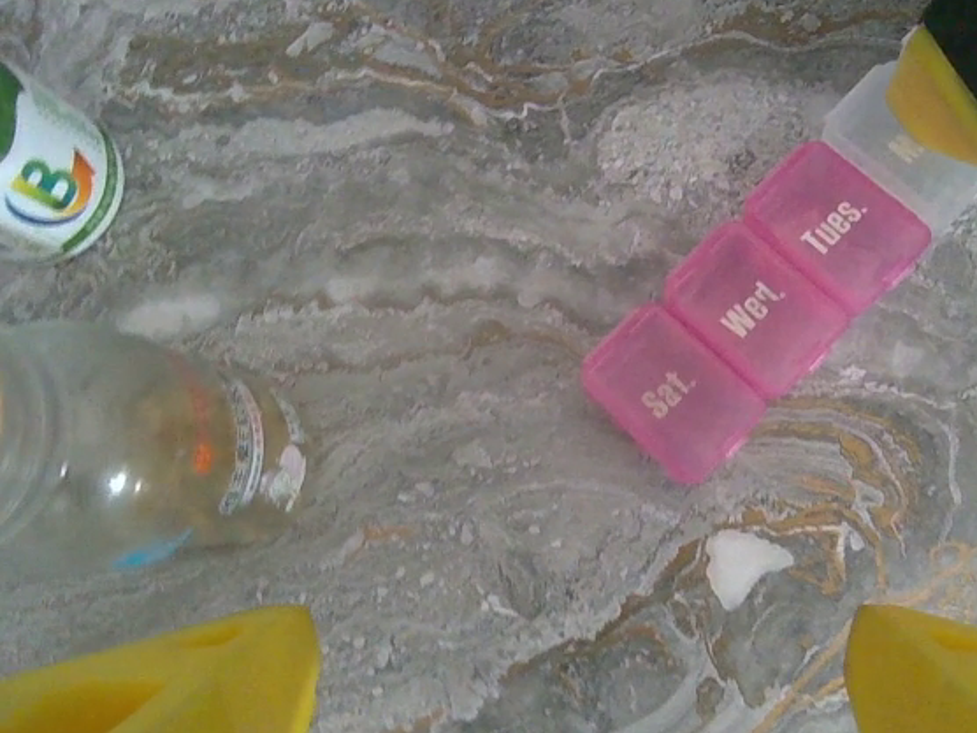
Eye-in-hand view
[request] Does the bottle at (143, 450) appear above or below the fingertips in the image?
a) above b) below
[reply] a) above
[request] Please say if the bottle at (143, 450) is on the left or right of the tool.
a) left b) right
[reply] a) left
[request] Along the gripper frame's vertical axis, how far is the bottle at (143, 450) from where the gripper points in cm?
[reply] Up by 0.6 centimeters
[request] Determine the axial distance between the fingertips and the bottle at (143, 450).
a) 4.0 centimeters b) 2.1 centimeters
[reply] a) 4.0 centimeters
